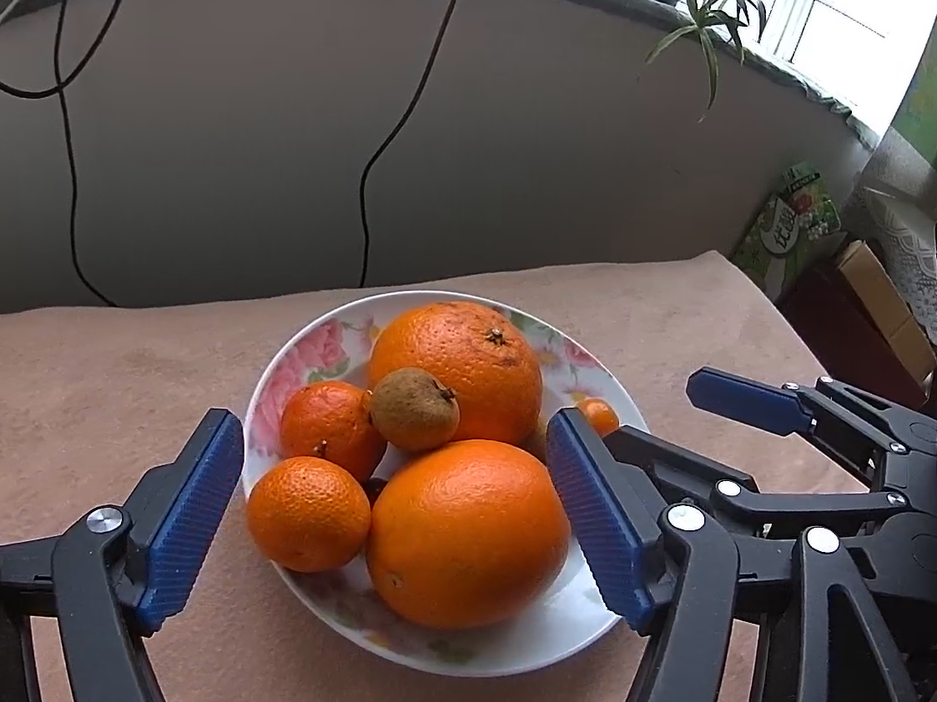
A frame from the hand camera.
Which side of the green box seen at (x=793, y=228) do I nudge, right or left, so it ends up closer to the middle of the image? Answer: right
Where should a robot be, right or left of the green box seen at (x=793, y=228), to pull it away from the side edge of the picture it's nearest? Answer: left
